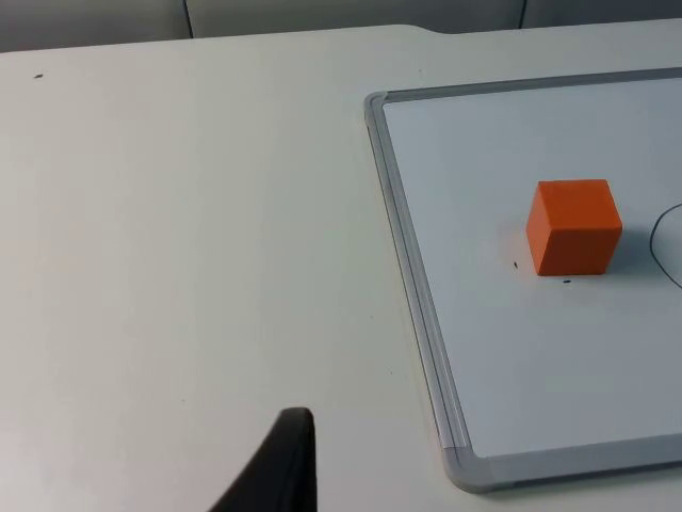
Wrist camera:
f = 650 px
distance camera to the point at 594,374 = 16.9 inches
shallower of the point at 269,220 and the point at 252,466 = The point at 252,466
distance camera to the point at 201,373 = 17.3 inches
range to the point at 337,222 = 20.9 inches
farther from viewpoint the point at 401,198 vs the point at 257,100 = The point at 257,100
